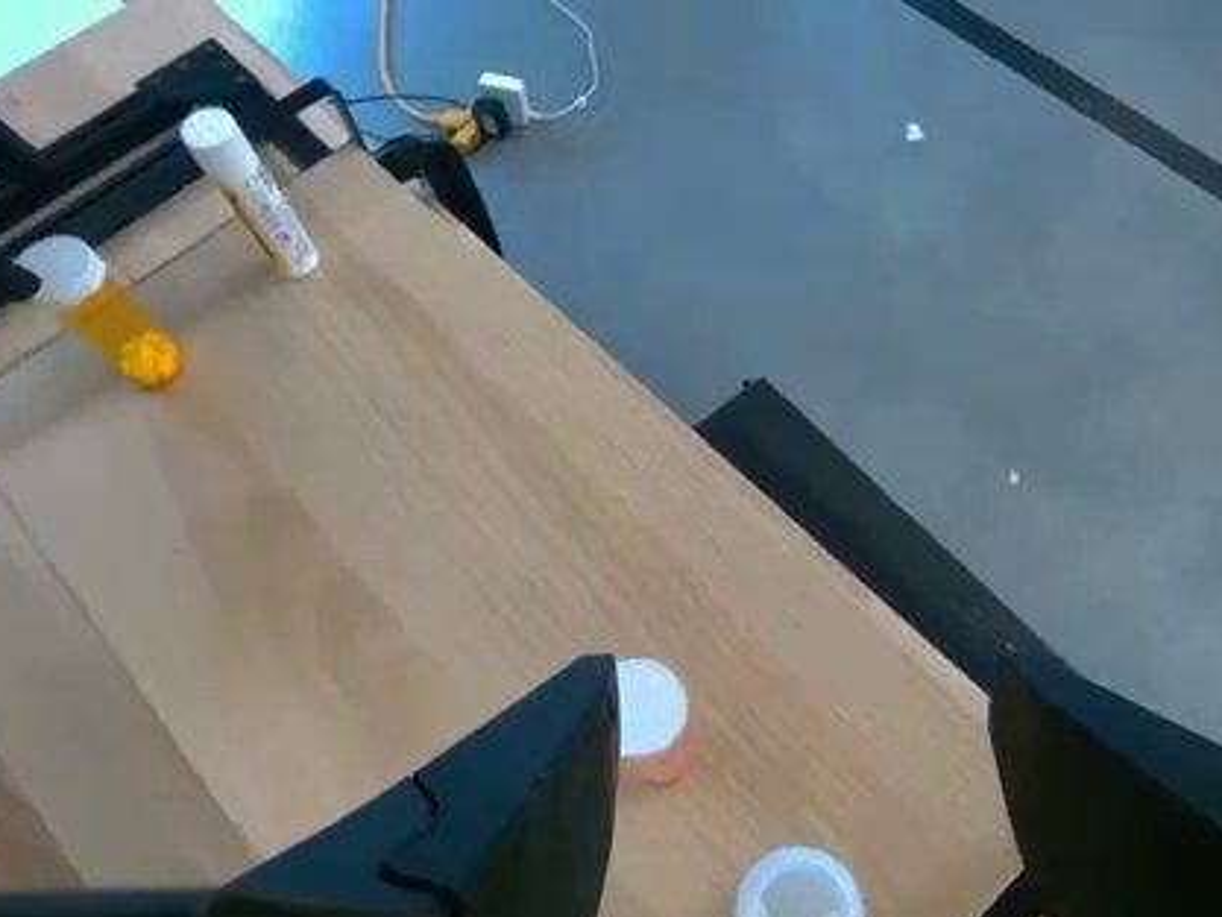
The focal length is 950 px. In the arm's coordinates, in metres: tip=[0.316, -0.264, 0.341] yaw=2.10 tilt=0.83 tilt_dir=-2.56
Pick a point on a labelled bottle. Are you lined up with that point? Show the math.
Labelled bottle: at (221, 147)
Going straight down, the gripper lands at: (802, 863)
Error right in the picture ≈ -0.197 m
Error up in the picture ≈ 0.233 m
Picture right, in the arm's axes = (cos(yaw), sin(yaw)) = (cos(2.10), sin(2.10)) = (-0.505, 0.863)
Picture up, in the arm's axes = (-sin(yaw), cos(yaw)) = (-0.863, -0.505)
Move = error right · picture right + error up · picture up = -0.197 · (-0.505, 0.863) + 0.233 · (-0.863, -0.505) = (-0.102, -0.288) m
Target = tip + move = (0.316, -0.264) + (-0.102, -0.288) = (0.214, -0.552) m
Distance to move = √((-0.102)² + (-0.288)²) = 0.306 m
Lined up (within 0.02 m)? 0.306 ≥ 0.02, so no
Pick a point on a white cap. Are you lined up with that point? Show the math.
White cap: at (801, 912)
Going straight down, the gripper lands at: (802, 863)
Error right in the picture ≈ -0.001 m
Error up in the picture ≈ -0.011 m
Picture right, in the arm's axes = (cos(yaw), sin(yaw)) = (cos(2.10), sin(2.10)) = (-0.505, 0.863)
Picture up, in the arm's axes = (-sin(yaw), cos(yaw)) = (-0.863, -0.505)
Move = error right · picture right + error up · picture up = -0.001 · (-0.505, 0.863) + (-0.011) · (-0.863, -0.505) = (0.010, 0.005) m
Target = tip + move = (0.316, -0.264) + (0.010, 0.005) = (0.326, -0.259) m
Distance to move = √(0.010² + 0.005²) = 0.011 m
Lined up (within 0.02 m)? 0.011 < 0.02, so yes
